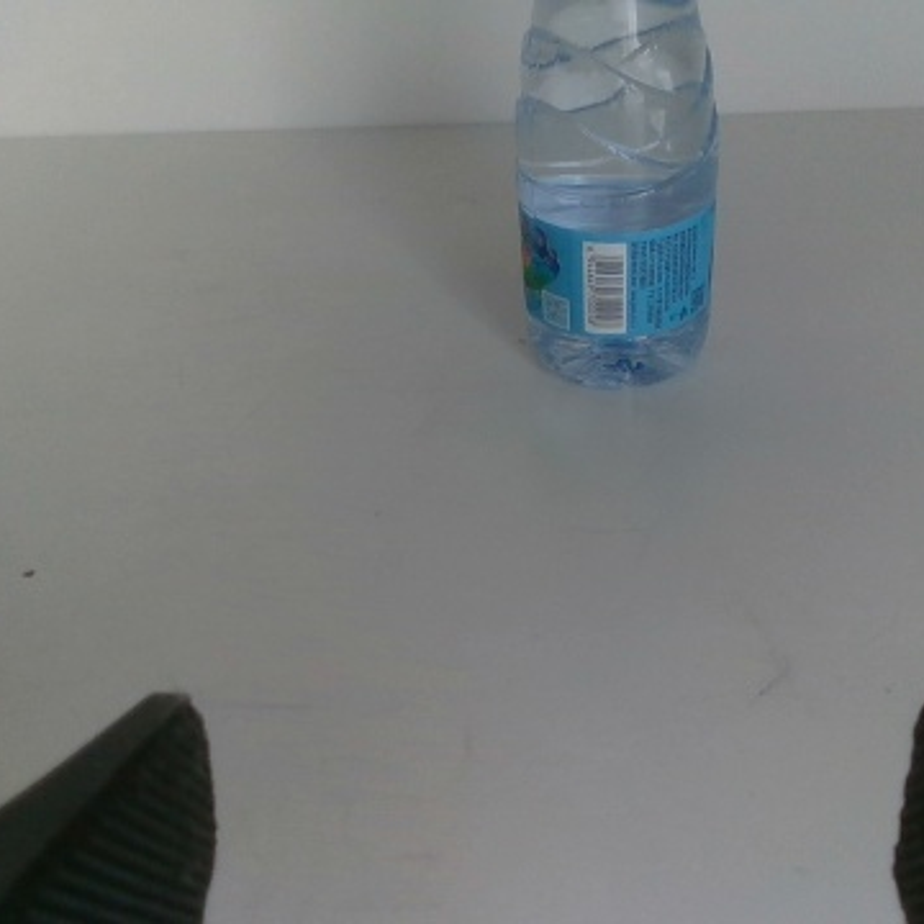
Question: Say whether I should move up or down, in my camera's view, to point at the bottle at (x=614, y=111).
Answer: In image space, the end effector points at the bottle at (x=614, y=111) after moving up.

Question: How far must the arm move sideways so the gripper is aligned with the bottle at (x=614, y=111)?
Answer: The side offset from the fingertips to the bottle at (x=614, y=111) works out to 2.9 cm to the right.

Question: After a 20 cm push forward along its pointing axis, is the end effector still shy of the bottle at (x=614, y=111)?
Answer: yes

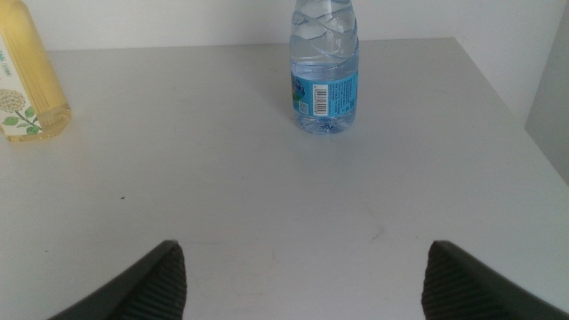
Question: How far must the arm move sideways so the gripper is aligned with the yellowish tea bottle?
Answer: The side offset from the fingertips to the yellowish tea bottle works out to 26.2 cm to the left.

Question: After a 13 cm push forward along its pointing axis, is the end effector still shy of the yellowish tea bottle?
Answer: yes

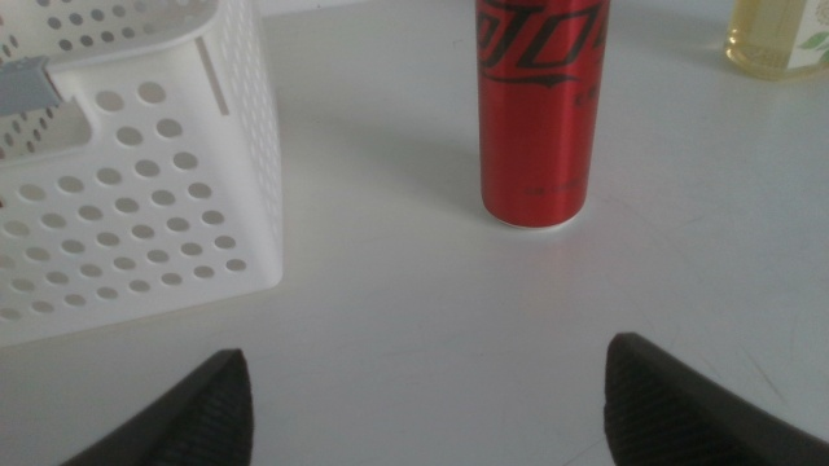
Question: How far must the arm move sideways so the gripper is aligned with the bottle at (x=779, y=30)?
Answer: The side offset from the fingertips to the bottle at (x=779, y=30) works out to 22.7 cm to the right.

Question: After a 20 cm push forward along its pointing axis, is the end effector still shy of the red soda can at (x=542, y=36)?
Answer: no

